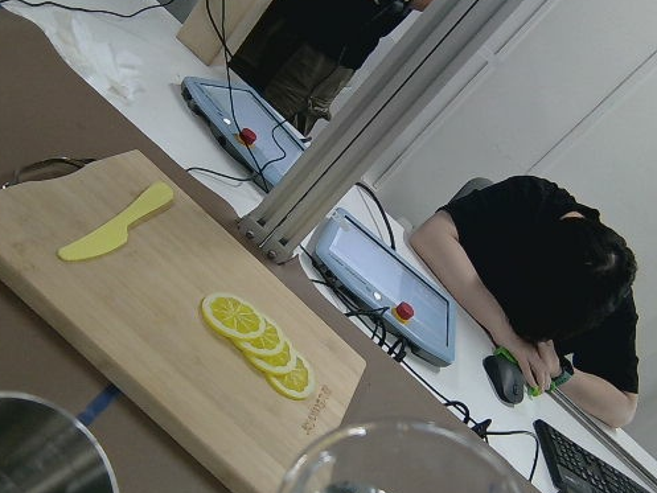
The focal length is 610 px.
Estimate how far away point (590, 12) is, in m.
2.23
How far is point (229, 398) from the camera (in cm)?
47.5
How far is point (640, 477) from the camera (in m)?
1.30
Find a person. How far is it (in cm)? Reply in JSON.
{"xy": [537, 283], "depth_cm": 124.6}
